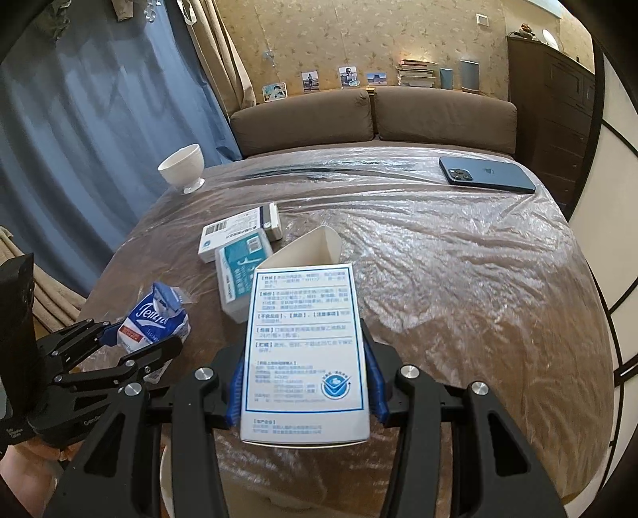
[request] Is the cup closer to the image's right edge than to its left edge?
[reply] no
[request] Imagine arms parked at each side of the frame. Which arm, left or right, would need to stretch less to reach the cup?
[reply] left
